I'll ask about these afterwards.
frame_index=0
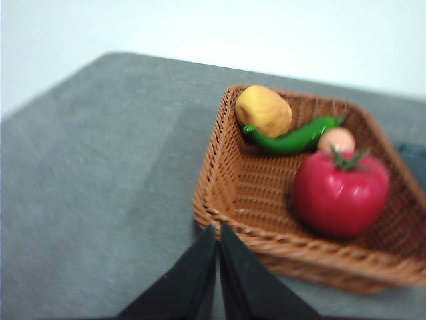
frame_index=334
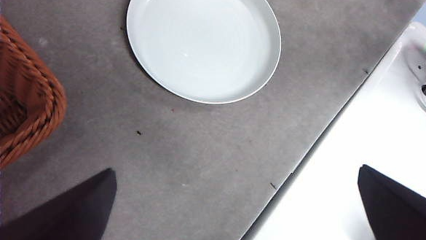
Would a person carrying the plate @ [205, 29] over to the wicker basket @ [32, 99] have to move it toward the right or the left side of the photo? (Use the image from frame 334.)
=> left
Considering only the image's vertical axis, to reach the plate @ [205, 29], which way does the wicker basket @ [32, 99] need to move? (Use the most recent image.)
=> up
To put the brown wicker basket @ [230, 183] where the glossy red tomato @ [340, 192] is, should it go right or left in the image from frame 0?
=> right
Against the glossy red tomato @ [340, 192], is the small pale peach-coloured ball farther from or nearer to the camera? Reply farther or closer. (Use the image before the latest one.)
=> farther
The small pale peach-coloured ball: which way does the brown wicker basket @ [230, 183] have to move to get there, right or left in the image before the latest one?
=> right
